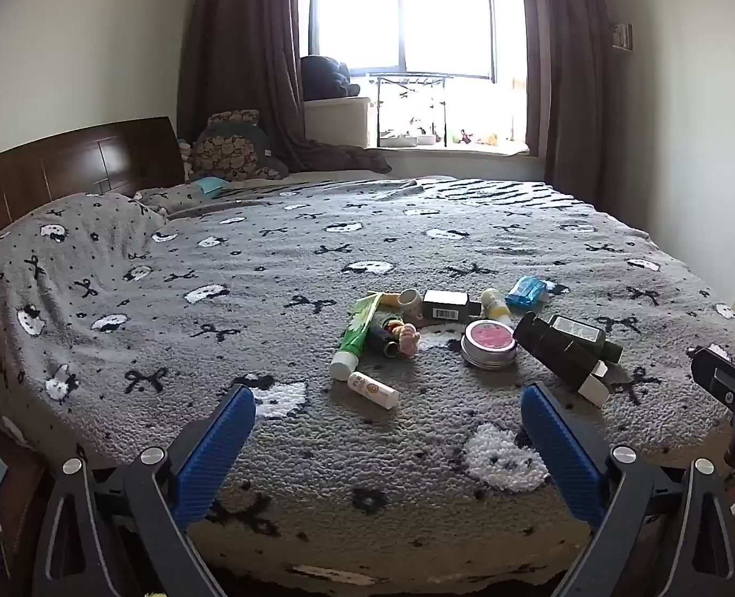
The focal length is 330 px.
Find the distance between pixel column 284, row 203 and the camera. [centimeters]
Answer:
109.1 centimeters
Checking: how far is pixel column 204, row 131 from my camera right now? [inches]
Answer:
59.8 inches
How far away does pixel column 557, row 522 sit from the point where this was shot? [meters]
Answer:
0.210 meters
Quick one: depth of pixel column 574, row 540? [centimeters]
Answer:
20.3 centimeters
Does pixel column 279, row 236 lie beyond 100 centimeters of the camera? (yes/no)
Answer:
no
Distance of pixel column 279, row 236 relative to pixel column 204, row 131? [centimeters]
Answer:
127.4 centimeters
